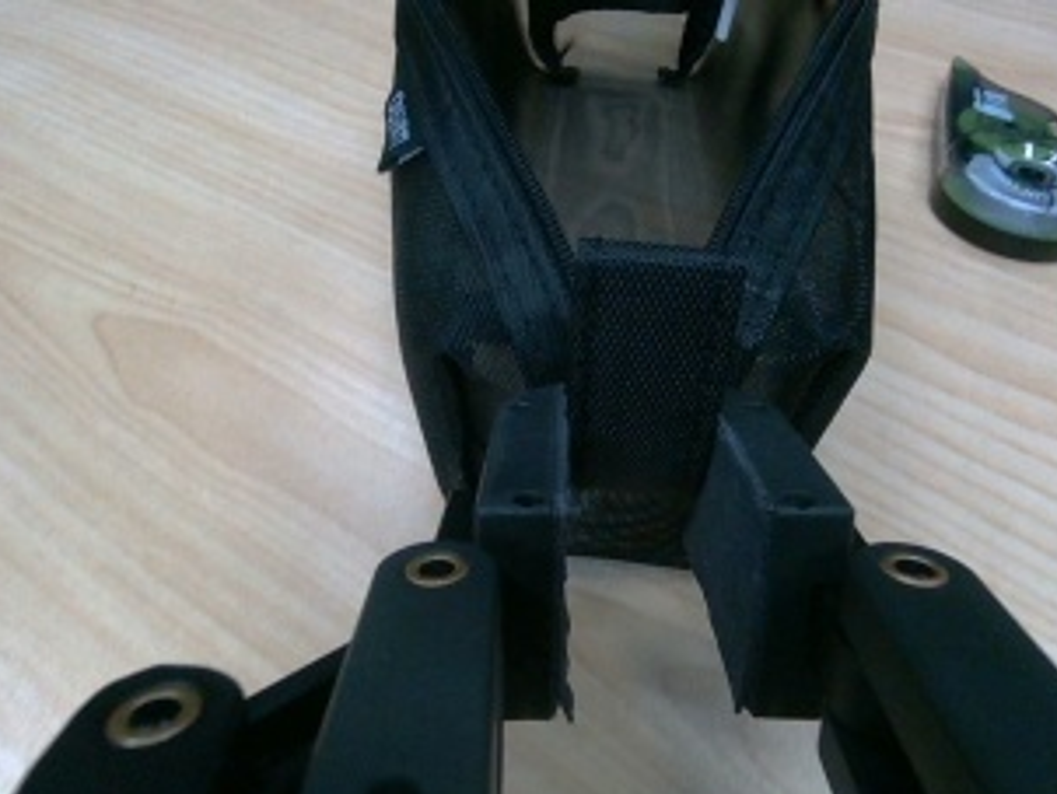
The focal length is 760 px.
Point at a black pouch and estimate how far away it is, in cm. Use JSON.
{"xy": [635, 204], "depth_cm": 22.3}
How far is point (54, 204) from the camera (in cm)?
21.5
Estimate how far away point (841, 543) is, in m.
0.07
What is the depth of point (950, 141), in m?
0.23
